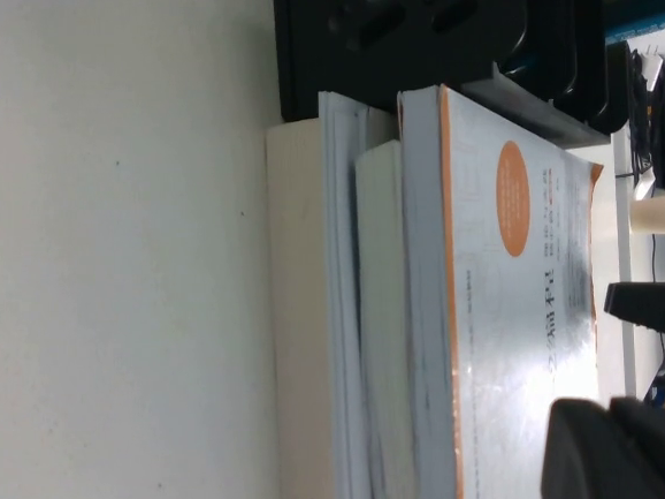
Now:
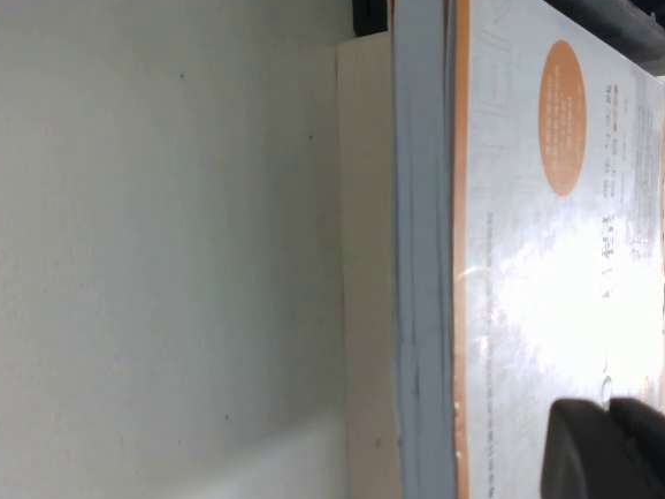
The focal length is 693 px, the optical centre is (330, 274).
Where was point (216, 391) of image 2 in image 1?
[149, 458]
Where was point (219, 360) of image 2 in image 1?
[152, 427]
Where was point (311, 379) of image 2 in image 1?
[242, 444]
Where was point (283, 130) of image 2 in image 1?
[215, 208]
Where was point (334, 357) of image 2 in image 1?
[264, 422]
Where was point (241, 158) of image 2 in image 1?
[175, 234]
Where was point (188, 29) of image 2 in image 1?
[125, 118]
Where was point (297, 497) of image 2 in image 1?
out of view
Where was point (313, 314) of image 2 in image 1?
[244, 380]
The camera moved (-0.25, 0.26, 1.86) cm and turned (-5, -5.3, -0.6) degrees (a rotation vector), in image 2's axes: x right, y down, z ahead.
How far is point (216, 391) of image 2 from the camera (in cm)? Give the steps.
Same point in image 1: (149, 458)
Lens distortion: small
With the camera's turn undone = (149, 458) rotated by (5, 5.3, 0.6) degrees = (217, 390)
Disparity in x = 217 - 216 = 1 px, too small to triangulate
Depth by eye ≈ 23.8 cm
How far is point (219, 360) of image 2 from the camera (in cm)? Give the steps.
Same point in image 1: (152, 427)
Lens distortion: small
With the camera's turn undone = (152, 427) rotated by (5, 5.3, 0.6) degrees = (220, 361)
Disparity in x = 220 - 219 = 1 px, too small to triangulate
Depth by eye ≈ 23.9 cm
